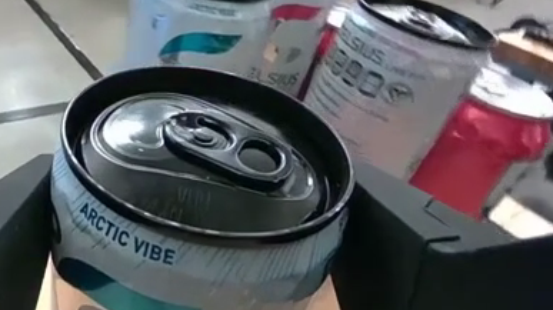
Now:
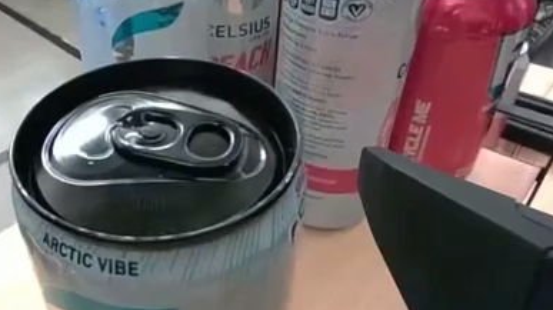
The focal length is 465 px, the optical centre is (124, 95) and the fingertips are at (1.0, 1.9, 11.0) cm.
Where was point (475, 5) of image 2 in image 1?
[495, 124]
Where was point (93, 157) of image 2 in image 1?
[143, 145]
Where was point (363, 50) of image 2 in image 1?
[388, 134]
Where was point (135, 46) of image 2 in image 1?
[179, 62]
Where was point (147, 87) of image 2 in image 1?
[203, 97]
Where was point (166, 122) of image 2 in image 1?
[219, 130]
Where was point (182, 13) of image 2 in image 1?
[236, 46]
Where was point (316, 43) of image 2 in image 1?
[344, 113]
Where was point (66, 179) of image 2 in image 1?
[112, 158]
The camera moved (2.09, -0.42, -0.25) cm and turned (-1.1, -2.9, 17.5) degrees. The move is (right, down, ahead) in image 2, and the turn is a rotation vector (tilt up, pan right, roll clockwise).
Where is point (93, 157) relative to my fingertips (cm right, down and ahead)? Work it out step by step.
In image 1: (143, 145)
Lens distortion: small
Without the rotation = (143, 145) rotated by (1.1, 2.9, -17.5) degrees = (179, 125)
Parallax in x = 179 - 93 = 86 px
Pixels from centre = 179 - 124 = 55 px
Depth = (focal length * move right - pixels from centre * move ahead) / parallax = (465 * 2.09 - 55 * (-0.25)) / 86 = (971.85 - (-13.75)) / 86 = 985.6 / 86 = 11.5 cm
Right of the camera = (x - centre x) * depth / focal length = (93 - 124) * 11.5 / 465 = -0.8 cm
Down from the camera = (y - centre y) * depth / focal length = (157 - 95) * 11.5 / 465 = 1.5 cm
Offset = (right, down, depth) - fingertips = (-0.8, 1.5, 11.5) - (1.0, 1.9, 11.0) = (-1.8, -0.4, 0.5) cm
Between the fingers? maybe
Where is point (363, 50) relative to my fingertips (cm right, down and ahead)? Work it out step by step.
In image 1: (388, 134)
Lens distortion: small
Without the rotation = (388, 134) rotated by (1.1, 2.9, -17.5) degrees = (418, 39)
Parallax in x = 418 - 363 = 55 px
Pixels from centre = 418 - 124 = 294 px
Depth = (focal length * move right - pixels from centre * move ahead) / parallax = (465 * 2.09 - 294 * (-0.25)) / 55 = (971.85 - (-73.5)) / 55 = 1045.35 / 55 = 19.0 cm
Right of the camera = (x - centre x) * depth / focal length = (363 - 124) * 19.0 / 465 = 9.8 cm
Down from the camera = (y - centre y) * depth / focal length = (50 - 95) * 19.0 / 465 = -1.8 cm
Offset = (right, down, depth) - fingertips = (9.8, -1.8, 19.0) - (1.0, 1.9, 11.0) = (8.8, -3.7, 8.0) cm
Between the fingers? no
